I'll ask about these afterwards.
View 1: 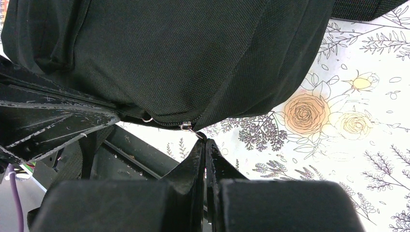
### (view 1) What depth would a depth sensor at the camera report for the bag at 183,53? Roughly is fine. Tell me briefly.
About 14 cm.

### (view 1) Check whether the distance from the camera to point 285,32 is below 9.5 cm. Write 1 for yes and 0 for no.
0

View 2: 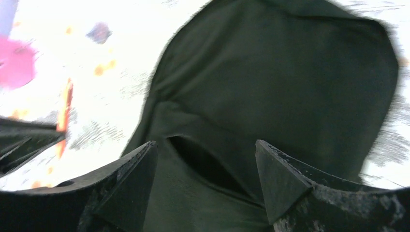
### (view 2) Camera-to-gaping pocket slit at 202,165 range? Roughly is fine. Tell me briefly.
21 cm.

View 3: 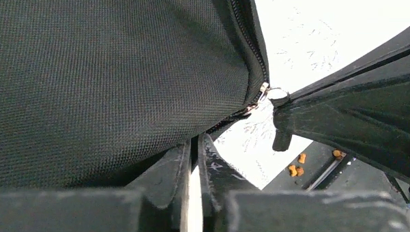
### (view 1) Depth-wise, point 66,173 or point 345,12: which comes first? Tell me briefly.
point 345,12

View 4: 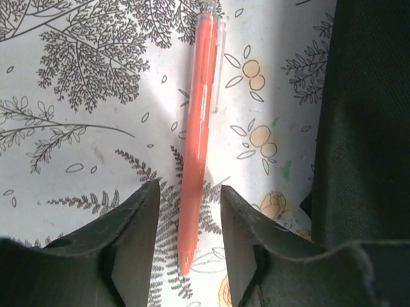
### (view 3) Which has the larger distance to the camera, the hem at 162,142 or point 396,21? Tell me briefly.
The more distant is point 396,21.

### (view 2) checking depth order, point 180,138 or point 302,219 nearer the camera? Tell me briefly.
The closer one is point 302,219.

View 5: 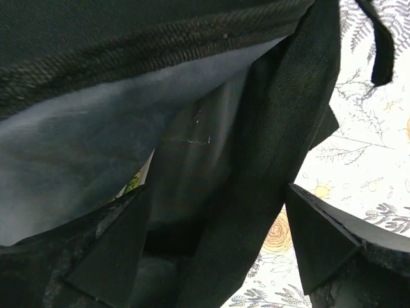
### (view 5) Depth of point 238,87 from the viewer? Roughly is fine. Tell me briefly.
I'd estimate 15 cm.

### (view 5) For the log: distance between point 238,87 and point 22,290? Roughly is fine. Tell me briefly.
Roughly 12 cm.

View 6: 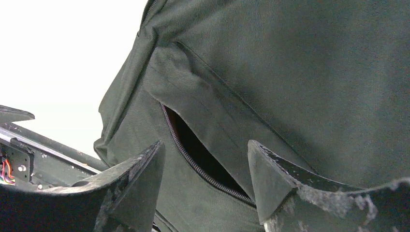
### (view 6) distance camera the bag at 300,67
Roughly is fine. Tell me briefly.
18 cm, roughly.

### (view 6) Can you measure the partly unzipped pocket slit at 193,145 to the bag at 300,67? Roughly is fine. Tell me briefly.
About 11 cm apart.

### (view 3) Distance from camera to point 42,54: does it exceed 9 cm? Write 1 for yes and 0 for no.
1

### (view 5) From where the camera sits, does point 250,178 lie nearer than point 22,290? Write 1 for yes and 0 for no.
0

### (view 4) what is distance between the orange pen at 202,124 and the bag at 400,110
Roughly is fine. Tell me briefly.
Around 8 cm.

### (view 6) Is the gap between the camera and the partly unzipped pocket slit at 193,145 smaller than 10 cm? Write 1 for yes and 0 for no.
0

